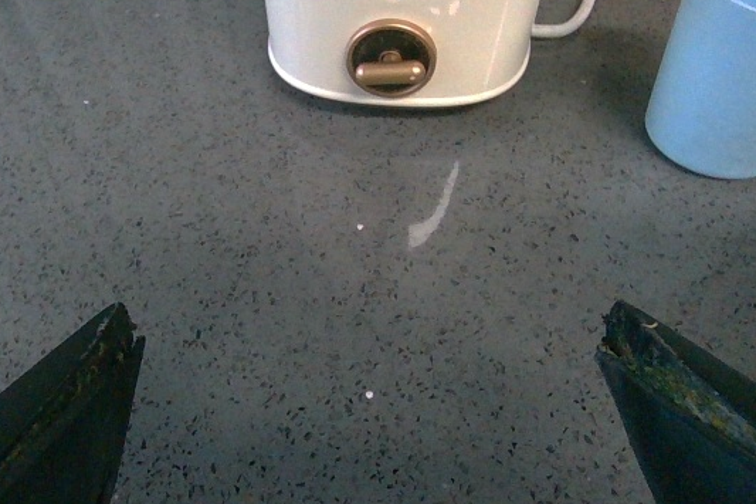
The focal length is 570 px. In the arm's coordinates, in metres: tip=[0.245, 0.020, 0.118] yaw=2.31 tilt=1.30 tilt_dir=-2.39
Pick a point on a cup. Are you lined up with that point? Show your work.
Cup: at (702, 119)
Where the gripper would land if it went straight down: (347, 491)
Offset right in the picture ~ 0.151 m
Offset up in the picture ~ 0.129 m
Picture right, in the arm's axes = (cos(yaw), sin(yaw)) = (cos(2.31), sin(2.31)) = (-0.674, 0.739)
Picture up, in the arm's axes = (-sin(yaw), cos(yaw)) = (-0.739, -0.674)
Move = offset right * picture right + offset up * picture up = 0.151 * (-0.674, 0.739) + 0.129 * (-0.739, -0.674) = (-0.197, 0.025) m
Target = tip + move = (0.245, 0.020) + (-0.197, 0.025) = (0.048, 0.045) m
Distance to move = sqrt((-0.197)**2 + 0.025**2) = 0.199 m
Lined up (within 0.02 m)? 0.199 >= 0.02, so no
